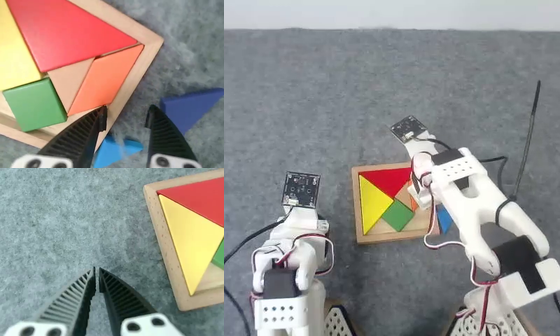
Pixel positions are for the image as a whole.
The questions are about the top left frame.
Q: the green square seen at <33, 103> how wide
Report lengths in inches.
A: approx. 1.5 in
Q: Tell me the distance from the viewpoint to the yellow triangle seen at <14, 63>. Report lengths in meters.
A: approx. 0.111 m
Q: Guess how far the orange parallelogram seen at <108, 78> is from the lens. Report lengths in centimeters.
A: approx. 11.4 cm
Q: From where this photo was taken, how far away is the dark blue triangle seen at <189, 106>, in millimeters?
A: approx. 119 mm
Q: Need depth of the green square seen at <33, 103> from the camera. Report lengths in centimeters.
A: approx. 12.0 cm
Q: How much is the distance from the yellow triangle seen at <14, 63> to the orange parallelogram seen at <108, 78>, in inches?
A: approx. 2.6 in
